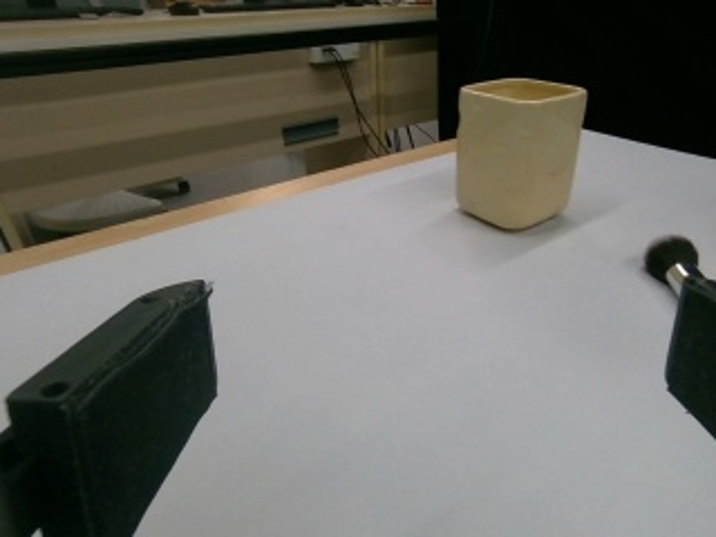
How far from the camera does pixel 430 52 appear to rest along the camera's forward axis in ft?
5.68

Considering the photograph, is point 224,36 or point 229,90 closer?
point 224,36

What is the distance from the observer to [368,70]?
1654 millimetres

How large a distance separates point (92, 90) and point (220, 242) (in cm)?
111.2

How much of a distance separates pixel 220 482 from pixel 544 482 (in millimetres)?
141

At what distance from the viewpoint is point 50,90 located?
1.24 meters

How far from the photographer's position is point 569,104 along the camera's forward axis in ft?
1.19

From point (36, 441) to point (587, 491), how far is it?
20.7 centimetres

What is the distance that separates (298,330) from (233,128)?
1.34 metres

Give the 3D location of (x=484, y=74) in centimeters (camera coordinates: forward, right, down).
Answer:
(145.0, 38.5, -58.9)

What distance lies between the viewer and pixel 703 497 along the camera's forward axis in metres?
0.19

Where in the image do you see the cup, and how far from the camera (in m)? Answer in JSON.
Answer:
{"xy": [520, 151], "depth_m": 0.367}

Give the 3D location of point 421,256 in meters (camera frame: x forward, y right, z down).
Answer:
(0.384, 0.051, -0.010)

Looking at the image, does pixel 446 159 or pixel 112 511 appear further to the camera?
pixel 446 159

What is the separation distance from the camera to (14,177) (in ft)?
4.21

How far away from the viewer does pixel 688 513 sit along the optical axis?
0.609 ft

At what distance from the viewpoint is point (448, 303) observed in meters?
0.33
